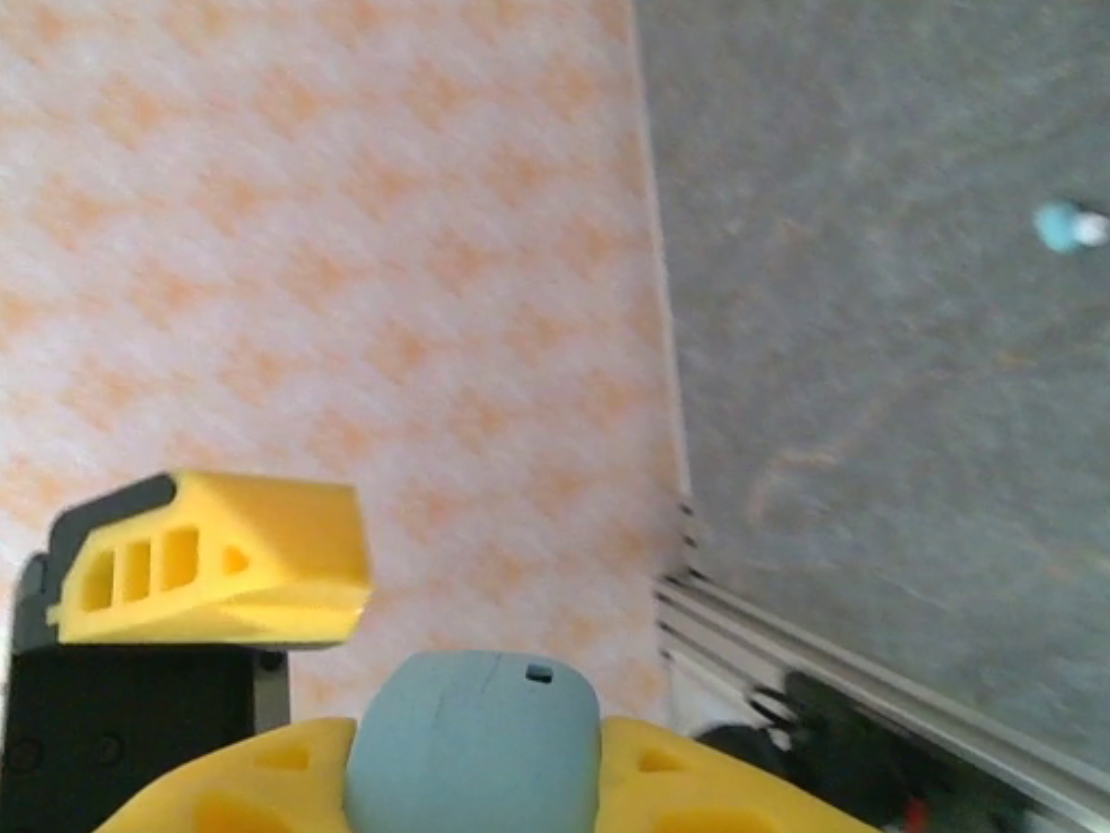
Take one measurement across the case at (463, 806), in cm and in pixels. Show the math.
Actual size ≈ 2.1 cm
Opposite edges: (347, 806), (596, 806)
Size in pixels = 596 - 347 = 249 px
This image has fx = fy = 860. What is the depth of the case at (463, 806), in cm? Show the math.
Distance = focal length × actual size / size in pixels = 860 × 2.1 / 249 = 7.3 cm
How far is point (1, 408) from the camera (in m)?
0.66
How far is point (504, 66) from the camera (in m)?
0.75
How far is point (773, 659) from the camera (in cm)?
64.4
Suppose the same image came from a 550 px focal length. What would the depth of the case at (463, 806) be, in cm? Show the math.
Distance = focal length × actual size / size in pixels = 550 × 2.1 / 249 = 4.6 cm
